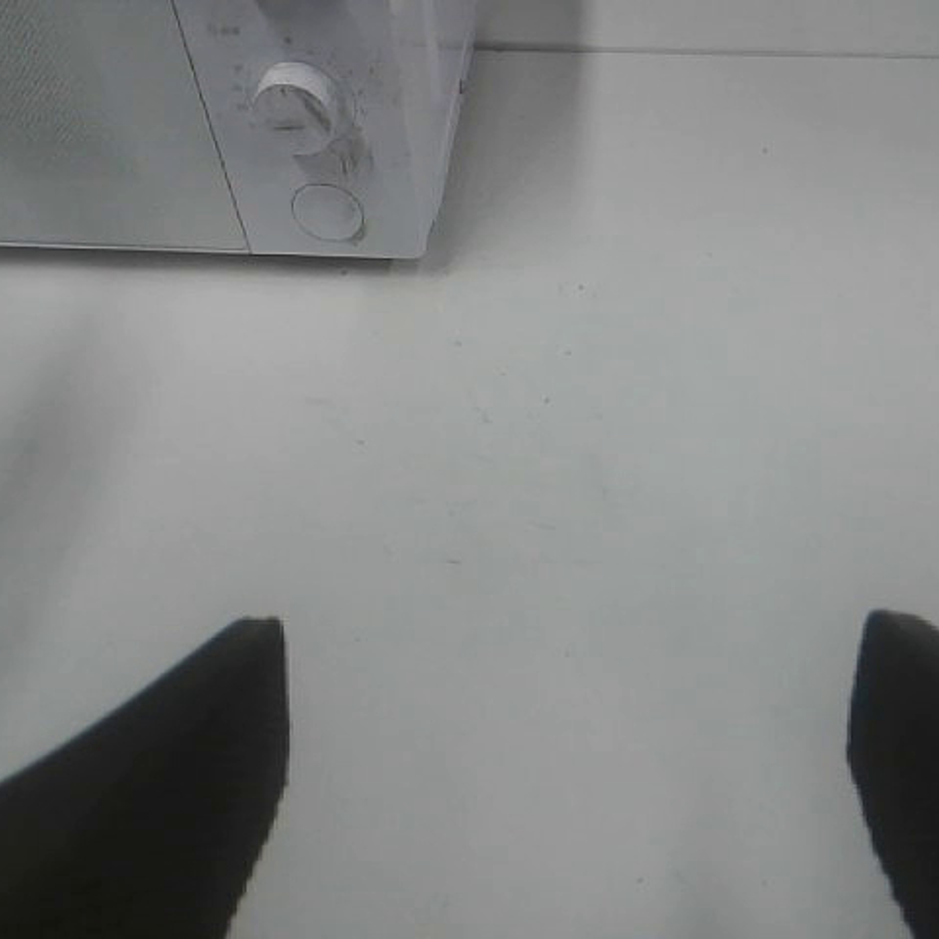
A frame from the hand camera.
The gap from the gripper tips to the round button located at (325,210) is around 42.1 cm.
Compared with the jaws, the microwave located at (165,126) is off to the left.
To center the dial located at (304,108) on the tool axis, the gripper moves 11.0 cm left and 5.1 cm up.
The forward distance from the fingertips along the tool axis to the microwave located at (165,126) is 38.7 cm.
